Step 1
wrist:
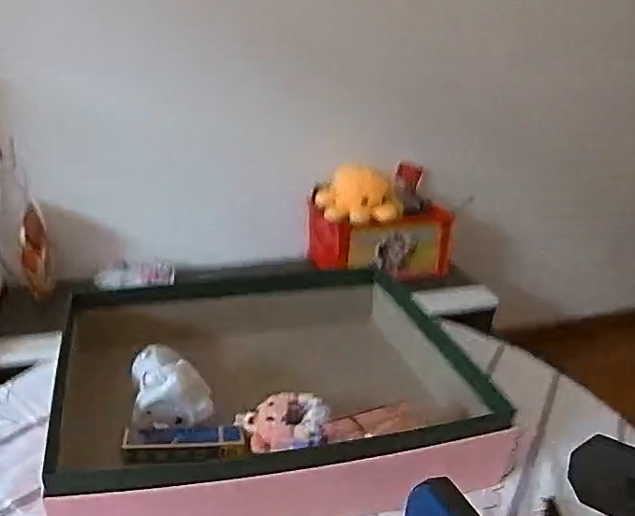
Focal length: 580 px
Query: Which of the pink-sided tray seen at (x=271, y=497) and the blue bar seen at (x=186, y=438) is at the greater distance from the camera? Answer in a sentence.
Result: The blue bar, it's more distant.
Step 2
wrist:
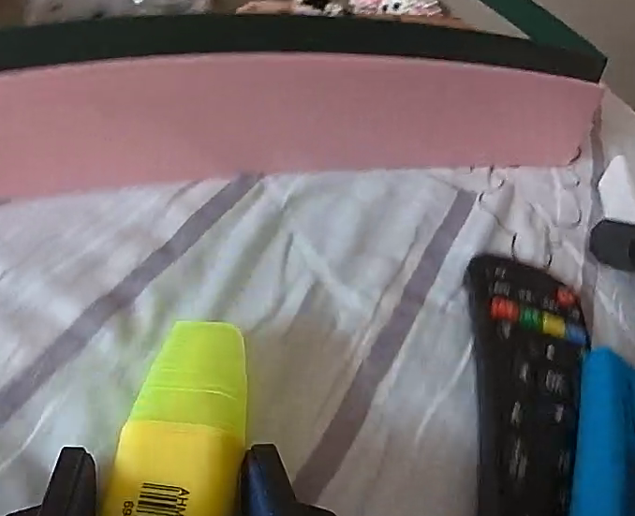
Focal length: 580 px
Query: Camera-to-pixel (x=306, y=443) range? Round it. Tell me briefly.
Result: Around 0.13m.
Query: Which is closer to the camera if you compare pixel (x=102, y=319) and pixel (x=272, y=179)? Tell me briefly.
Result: Closer: pixel (x=102, y=319)
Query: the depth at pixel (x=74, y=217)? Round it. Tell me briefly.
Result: Maybe 0.16m.
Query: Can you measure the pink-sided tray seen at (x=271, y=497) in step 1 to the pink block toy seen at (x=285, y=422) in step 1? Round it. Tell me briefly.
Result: 0.07m
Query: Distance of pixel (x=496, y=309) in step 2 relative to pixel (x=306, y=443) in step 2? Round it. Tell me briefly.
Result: roughly 0.07m
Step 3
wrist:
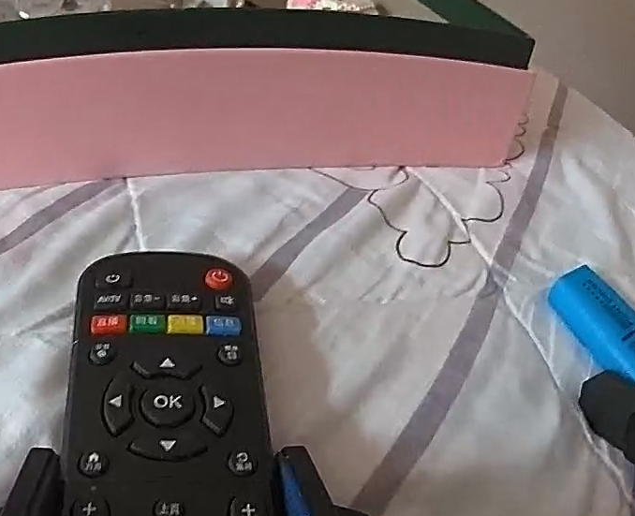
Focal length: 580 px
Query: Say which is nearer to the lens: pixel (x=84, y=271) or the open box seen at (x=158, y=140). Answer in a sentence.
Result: Pixel (x=84, y=271) is nearer.
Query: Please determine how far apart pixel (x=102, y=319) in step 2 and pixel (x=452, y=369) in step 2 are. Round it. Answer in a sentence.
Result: My estimate is 0.09m.
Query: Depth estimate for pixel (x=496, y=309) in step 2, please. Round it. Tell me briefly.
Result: 0.16m, roughly.
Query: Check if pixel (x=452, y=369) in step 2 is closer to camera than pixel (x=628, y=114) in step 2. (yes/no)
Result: yes
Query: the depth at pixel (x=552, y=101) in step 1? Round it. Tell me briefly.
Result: Estimated at 1.68m.
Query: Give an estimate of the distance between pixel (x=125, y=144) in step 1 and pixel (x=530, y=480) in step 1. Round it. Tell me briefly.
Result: Estimated: 1.18m.
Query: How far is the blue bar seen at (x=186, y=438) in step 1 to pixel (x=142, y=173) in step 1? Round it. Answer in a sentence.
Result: It's about 1.08m.
